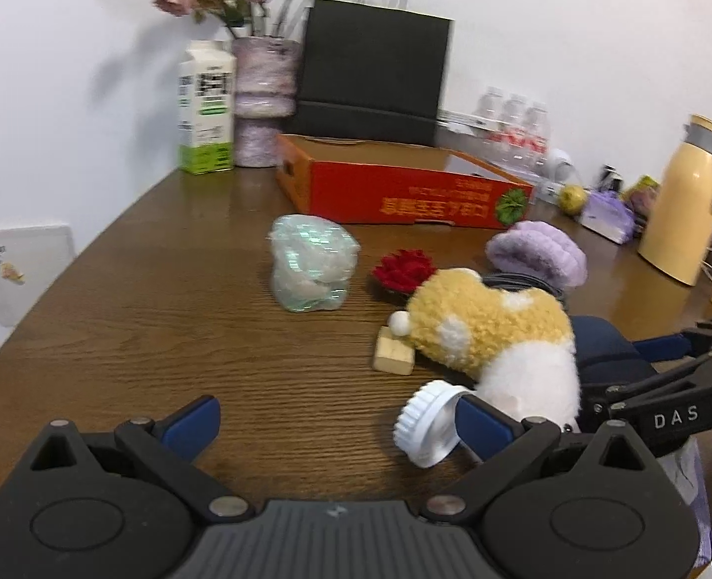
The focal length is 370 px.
The white bottle cap at (427, 431) — depth in millimeters? 144 mm.
Which one is less deep in the scene, the point at (117, 449) or the point at (418, 376)? The point at (117, 449).
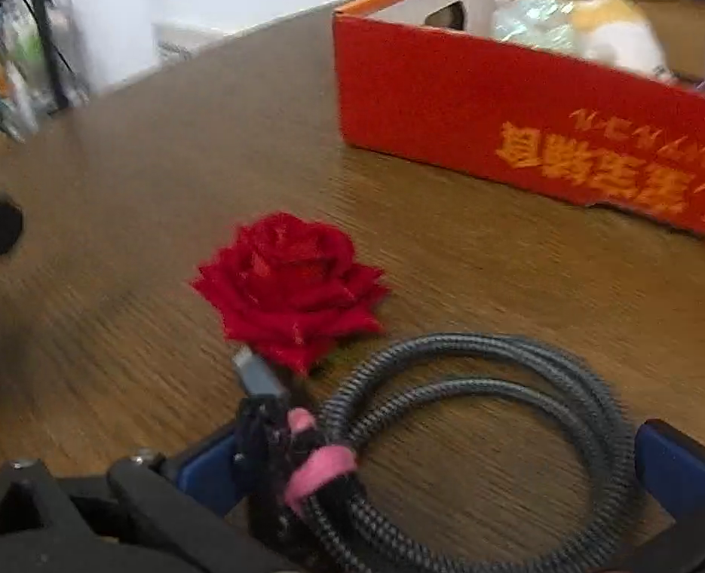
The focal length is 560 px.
The yellow-white soft toy at (611, 30) — depth in millimeters? 293 mm.
Which one is less deep in the scene, the orange cardboard box at (642, 154) or the point at (271, 491)? The point at (271, 491).
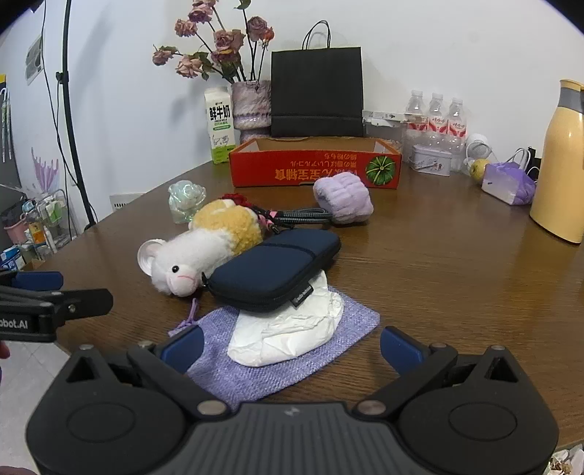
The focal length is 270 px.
The white paper at (289, 336) — depth in millimeters? 173 mm.
Which one is less deep in the scene, the sheep at (205, 252) or the lilac woven pouch at (278, 362)? The lilac woven pouch.
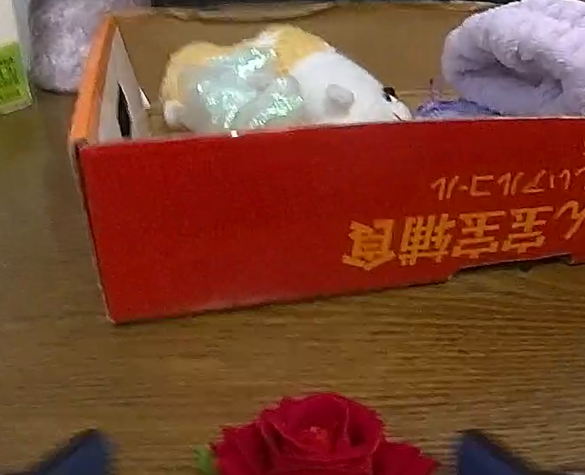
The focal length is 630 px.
The plush toy at (279, 83) — depth in millimeters? 294 mm.
Which one is less deep in the scene, the rolled purple cloth at (542, 57) or the point at (480, 367)? The point at (480, 367).
